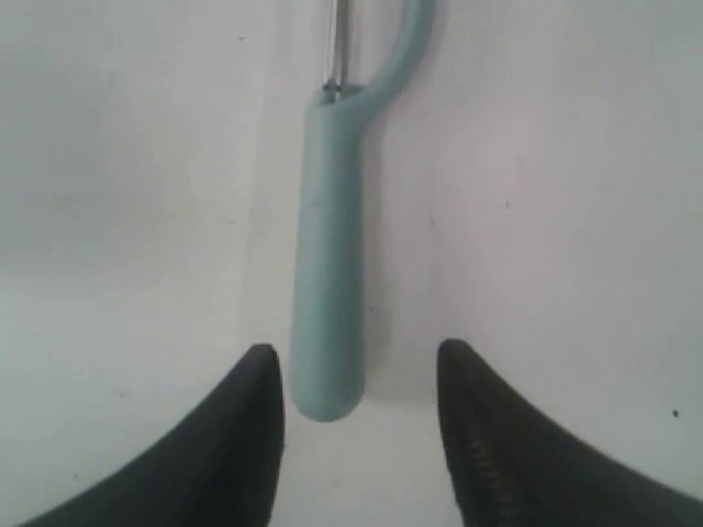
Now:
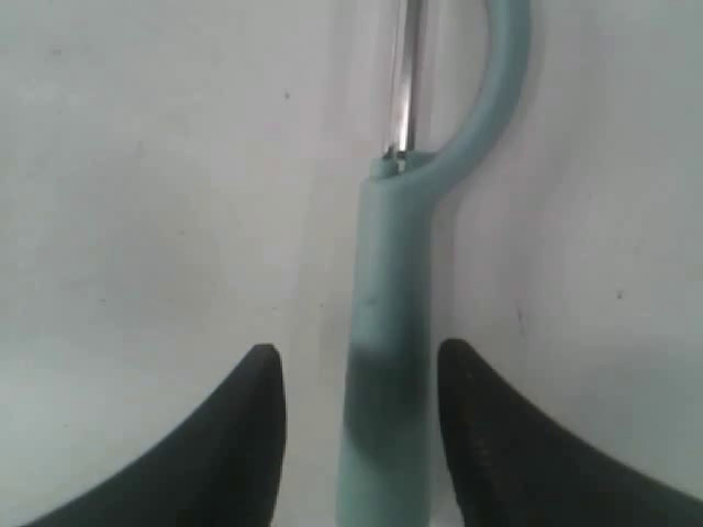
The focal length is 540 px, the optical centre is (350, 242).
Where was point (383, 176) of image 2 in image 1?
[324, 102]
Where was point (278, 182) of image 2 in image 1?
[234, 111]
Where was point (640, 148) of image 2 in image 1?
[519, 87]
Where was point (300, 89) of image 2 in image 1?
[251, 31]
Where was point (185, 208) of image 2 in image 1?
[152, 132]
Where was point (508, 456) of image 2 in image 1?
on the gripper
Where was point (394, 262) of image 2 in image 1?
[334, 172]
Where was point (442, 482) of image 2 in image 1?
[373, 360]
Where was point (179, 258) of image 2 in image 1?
[148, 177]
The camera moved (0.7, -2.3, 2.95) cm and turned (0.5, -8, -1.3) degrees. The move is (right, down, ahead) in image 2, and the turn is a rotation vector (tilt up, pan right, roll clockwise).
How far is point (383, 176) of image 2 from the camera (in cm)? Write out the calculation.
Match in image 1: (324, 102)
Lens distortion: small
Without the rotation = (324, 102) rotated by (-0.5, 8, 1.3) degrees = (403, 107)
Parallax in y = 107 - 176 = -69 px
Pixels from centre = 107 - 242 = -135 px
Depth = (focal length * move down - pixels from centre * move ahead) / parallax = (540 * (-2.3) - (-135) * 2.95) / (-69) = (-1242 - (-398.25)) / (-69) = -843.75 / (-69) = 12.2 cm
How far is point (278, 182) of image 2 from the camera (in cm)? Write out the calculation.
Match in image 1: (234, 111)
Lens distortion: small
Without the rotation = (234, 111) rotated by (-0.5, 8, 1.3) degrees = (314, 117)
Parallax in y = 117 - 182 = -65 px
Pixels from centre = 117 - 242 = -125 px
Depth = (focal length * move down - pixels from centre * move ahead) / parallax = (540 * (-2.3) - (-125) * 2.95) / (-65) = (-1242 - (-368.75)) / (-65) = -873.25 / (-65) = 13.4 cm
